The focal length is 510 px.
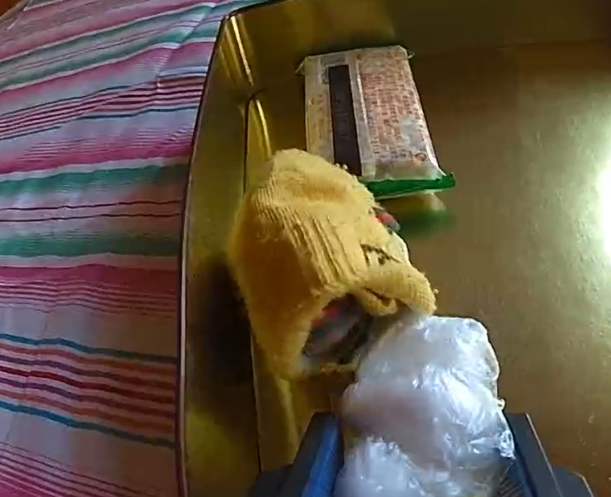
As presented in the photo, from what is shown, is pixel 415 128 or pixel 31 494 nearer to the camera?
pixel 31 494

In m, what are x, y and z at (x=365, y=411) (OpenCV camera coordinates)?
(0.012, 0.033, 0.099)

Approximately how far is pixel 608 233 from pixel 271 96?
17.4cm

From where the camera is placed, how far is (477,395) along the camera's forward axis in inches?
3.64

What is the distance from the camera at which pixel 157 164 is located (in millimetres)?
249

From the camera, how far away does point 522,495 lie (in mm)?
75

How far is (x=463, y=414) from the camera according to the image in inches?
3.49

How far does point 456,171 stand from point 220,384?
13.0 cm

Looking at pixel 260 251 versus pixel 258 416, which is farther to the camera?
pixel 258 416

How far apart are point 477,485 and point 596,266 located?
113 mm

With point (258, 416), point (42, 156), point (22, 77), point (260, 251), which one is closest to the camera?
point (260, 251)

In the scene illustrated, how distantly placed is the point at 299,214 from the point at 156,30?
30.3cm

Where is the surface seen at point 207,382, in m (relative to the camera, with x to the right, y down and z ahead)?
(-0.025, 0.032, 0.122)

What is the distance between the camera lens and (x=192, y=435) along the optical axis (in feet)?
0.35

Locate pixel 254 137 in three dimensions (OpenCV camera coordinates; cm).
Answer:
(-2.5, -5.2, 23.8)

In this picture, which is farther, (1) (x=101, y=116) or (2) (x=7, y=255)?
(1) (x=101, y=116)

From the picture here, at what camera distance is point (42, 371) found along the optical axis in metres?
0.19

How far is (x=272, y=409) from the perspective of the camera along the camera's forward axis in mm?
155

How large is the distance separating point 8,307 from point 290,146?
154mm

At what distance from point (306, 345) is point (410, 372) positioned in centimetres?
3.1

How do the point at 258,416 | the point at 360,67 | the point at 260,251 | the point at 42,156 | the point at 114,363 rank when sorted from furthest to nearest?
1. the point at 42,156
2. the point at 360,67
3. the point at 114,363
4. the point at 258,416
5. the point at 260,251

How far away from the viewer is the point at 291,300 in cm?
11.6

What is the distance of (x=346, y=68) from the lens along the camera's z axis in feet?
0.75
